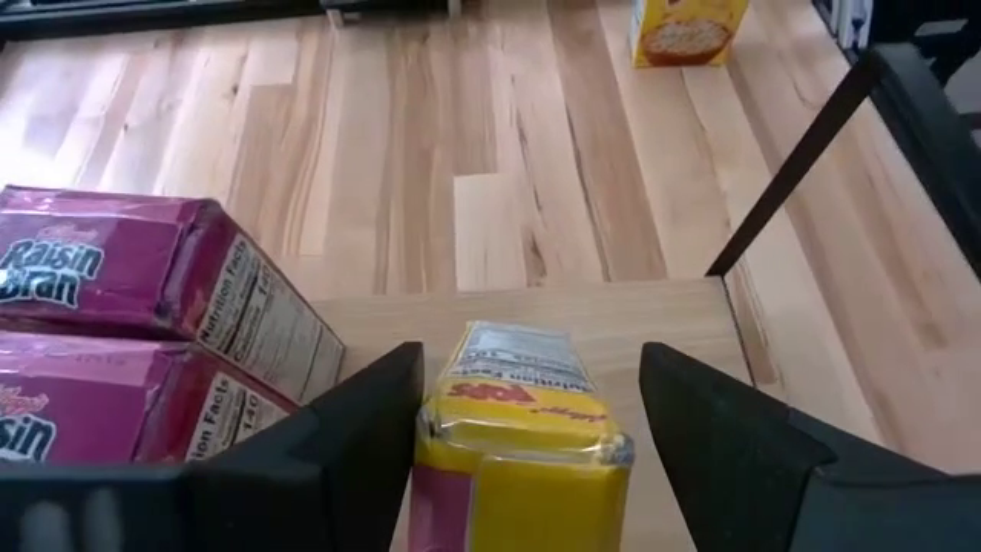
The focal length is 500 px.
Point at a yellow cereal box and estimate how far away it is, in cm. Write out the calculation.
Position in the image: (682, 29)
Opposite edges: (630, 33), (733, 33)
Apparent span = 733 - 630 = 103 px
Real span ≈ 7.4 cm
Depth = focal length * real span / apparent span = 500 * 7.4 / 103 = 35.9 cm
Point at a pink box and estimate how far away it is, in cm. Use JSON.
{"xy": [111, 400], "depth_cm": 11.2}
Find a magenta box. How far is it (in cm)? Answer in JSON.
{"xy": [127, 266], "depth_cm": 12.9}
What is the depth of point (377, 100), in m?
0.394
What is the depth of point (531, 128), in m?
0.370
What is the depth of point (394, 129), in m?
0.377
